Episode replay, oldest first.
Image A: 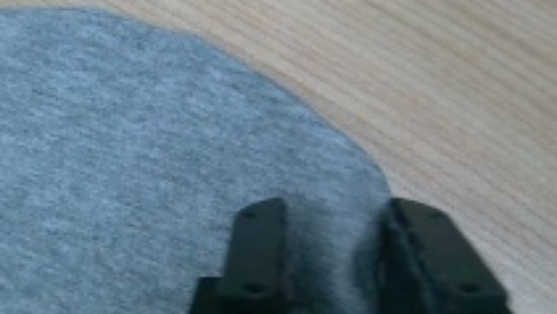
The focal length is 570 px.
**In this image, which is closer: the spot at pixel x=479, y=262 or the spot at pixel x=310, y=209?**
spot at pixel x=479, y=262

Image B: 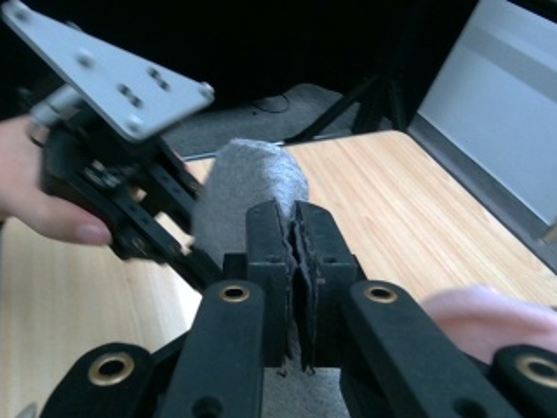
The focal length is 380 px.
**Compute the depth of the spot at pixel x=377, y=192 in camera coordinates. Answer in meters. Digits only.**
0.535

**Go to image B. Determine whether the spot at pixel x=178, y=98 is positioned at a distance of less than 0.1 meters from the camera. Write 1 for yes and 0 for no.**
0

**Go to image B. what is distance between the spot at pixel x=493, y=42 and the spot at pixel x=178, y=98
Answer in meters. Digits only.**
1.574

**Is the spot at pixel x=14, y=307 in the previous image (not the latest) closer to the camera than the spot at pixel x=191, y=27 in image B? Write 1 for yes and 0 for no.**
1

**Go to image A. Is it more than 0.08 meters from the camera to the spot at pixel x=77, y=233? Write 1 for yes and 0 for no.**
1

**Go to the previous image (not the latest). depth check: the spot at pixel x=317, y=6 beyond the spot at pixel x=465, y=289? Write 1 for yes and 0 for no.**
1

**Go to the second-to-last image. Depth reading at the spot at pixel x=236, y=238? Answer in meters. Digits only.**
0.086

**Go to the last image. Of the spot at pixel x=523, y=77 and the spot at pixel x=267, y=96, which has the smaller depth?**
spot at pixel x=523, y=77

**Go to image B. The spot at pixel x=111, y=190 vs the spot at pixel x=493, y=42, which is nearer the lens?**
spot at pixel x=111, y=190

